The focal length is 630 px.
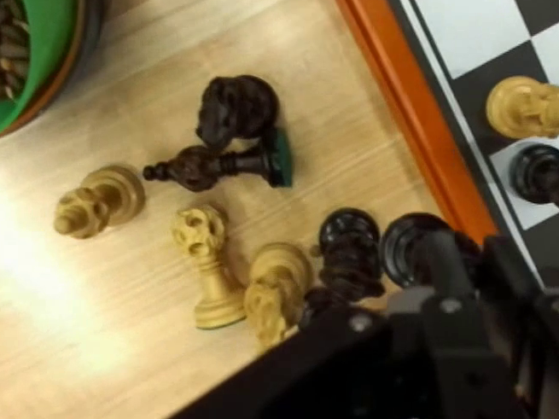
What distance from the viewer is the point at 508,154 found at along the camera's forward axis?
27.8 centimetres

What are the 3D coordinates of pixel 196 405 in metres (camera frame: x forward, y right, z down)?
(0.098, -0.012, 0.030)

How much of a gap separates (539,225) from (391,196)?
72 millimetres

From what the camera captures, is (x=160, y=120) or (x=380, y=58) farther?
(x=160, y=120)

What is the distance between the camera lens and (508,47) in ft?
0.89

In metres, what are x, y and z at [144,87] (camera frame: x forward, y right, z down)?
(0.302, -0.062, -0.057)

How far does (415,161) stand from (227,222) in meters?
0.10

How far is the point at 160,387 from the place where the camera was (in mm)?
331

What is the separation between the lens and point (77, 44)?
0.25m

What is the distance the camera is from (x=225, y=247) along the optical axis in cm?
31.5

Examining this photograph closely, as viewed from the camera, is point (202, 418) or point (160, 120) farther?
point (160, 120)

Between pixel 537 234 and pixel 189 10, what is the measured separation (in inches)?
7.57

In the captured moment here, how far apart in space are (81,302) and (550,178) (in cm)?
22.9

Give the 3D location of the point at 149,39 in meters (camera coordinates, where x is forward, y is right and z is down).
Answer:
(0.298, -0.059, -0.078)

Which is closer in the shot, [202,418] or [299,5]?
[202,418]

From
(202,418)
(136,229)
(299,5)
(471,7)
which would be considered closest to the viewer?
(202,418)

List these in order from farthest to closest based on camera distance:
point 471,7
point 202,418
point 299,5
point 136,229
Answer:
1. point 136,229
2. point 299,5
3. point 471,7
4. point 202,418

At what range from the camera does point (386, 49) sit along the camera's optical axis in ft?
0.91

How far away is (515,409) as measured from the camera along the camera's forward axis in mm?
86

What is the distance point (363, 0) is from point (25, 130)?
168mm

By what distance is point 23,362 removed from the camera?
33.3 cm

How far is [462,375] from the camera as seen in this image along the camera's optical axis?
3.70 inches
